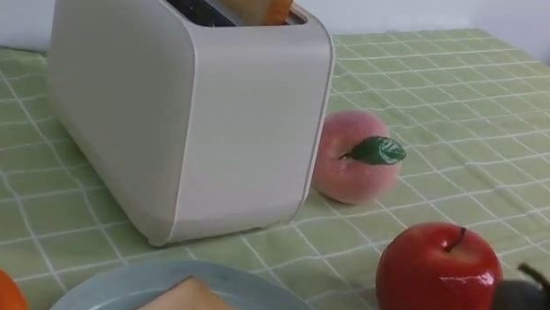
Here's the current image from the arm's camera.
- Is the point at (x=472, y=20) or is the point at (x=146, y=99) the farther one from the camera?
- Of the point at (x=472, y=20) and the point at (x=146, y=99), the camera is farther from the point at (x=472, y=20).
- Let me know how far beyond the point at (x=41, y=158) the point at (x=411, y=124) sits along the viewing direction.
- The point at (x=411, y=124) sits deeper in the scene than the point at (x=41, y=158), by 21.0 cm.
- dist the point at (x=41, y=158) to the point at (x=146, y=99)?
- The distance separating the point at (x=41, y=158) and the point at (x=146, y=99) is roughly 15.0 cm.
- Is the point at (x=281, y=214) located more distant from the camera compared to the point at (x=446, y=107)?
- Nope.
